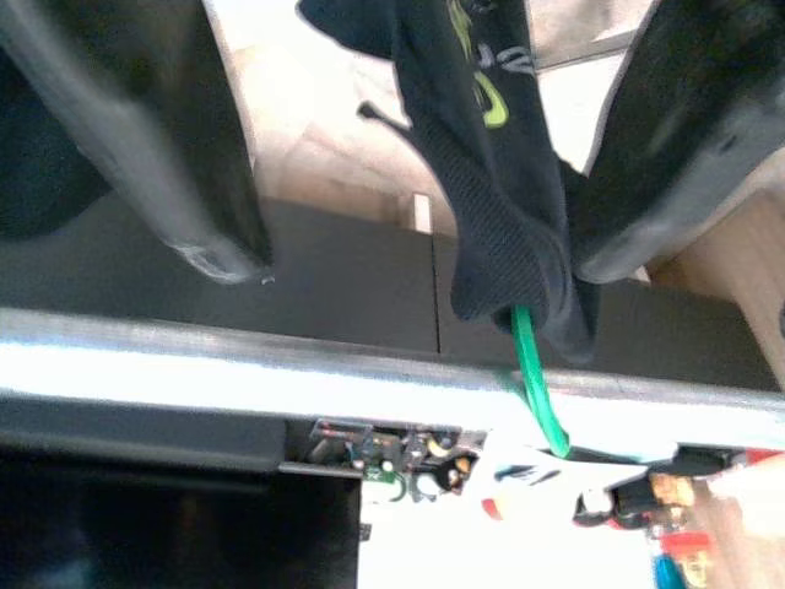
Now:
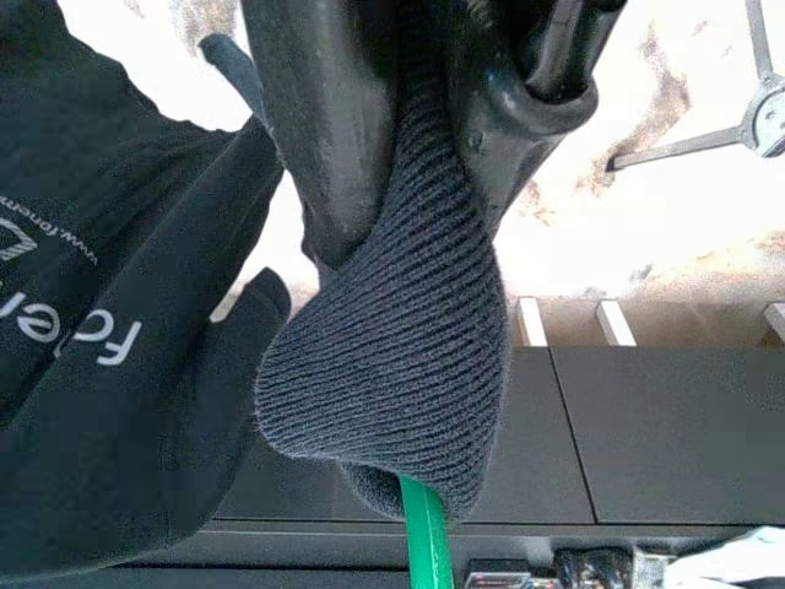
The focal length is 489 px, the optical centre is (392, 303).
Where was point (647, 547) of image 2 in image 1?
hidden
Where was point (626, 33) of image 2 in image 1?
out of view
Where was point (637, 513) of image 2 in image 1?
hidden
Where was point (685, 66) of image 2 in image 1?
out of view
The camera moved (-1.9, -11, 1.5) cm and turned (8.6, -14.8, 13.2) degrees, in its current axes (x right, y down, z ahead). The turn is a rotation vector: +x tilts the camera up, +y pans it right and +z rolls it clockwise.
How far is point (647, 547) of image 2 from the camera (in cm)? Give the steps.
In image 1: hidden, so can't triangulate
Depth ≈ 68.7 cm
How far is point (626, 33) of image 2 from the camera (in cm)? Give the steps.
In image 1: out of view, so can't triangulate
Depth ≈ 76.0 cm
